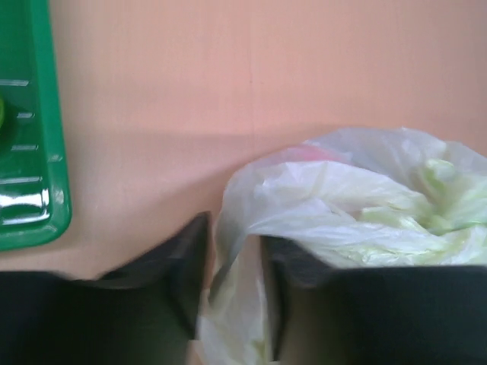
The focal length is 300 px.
- gripper advance to level with the green tray at pixel (34, 189): 52 mm.
- left/right shift for the green tray at pixel (34, 189): Left 148 mm.
